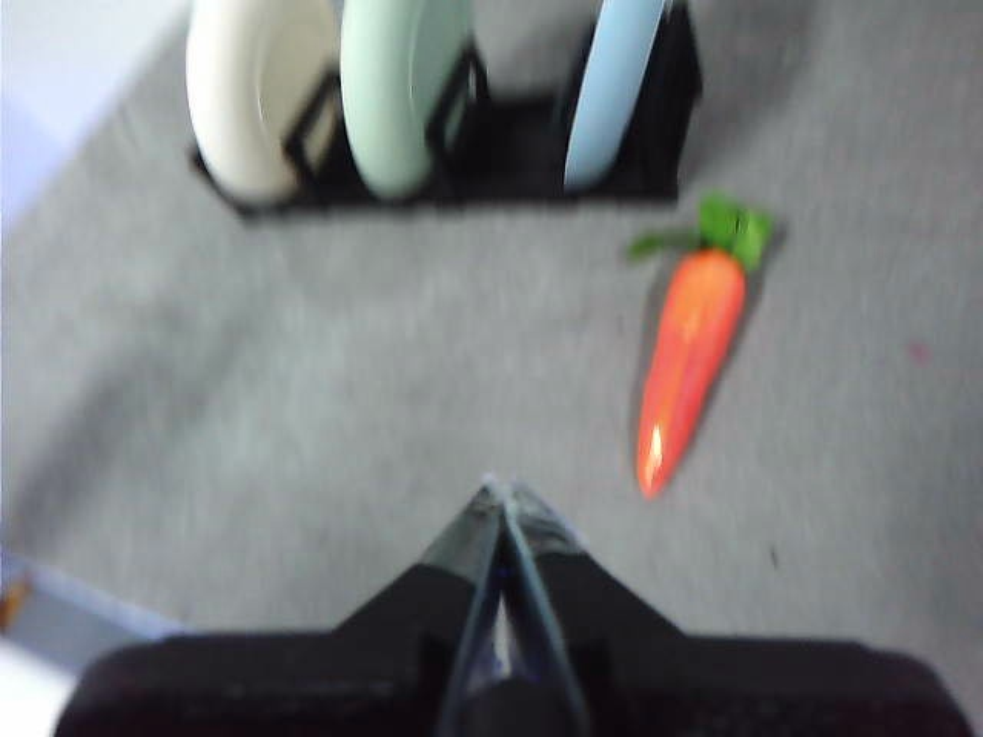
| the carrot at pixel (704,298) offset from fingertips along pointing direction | 0.25 meters |
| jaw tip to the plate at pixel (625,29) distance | 0.30 meters |
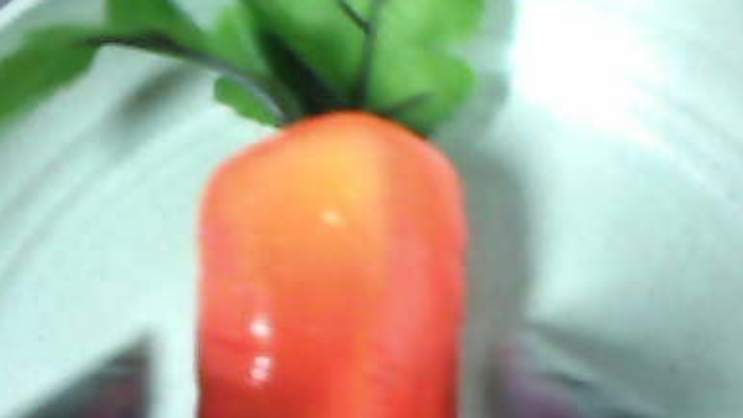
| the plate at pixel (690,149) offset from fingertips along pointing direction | 0.02 meters |
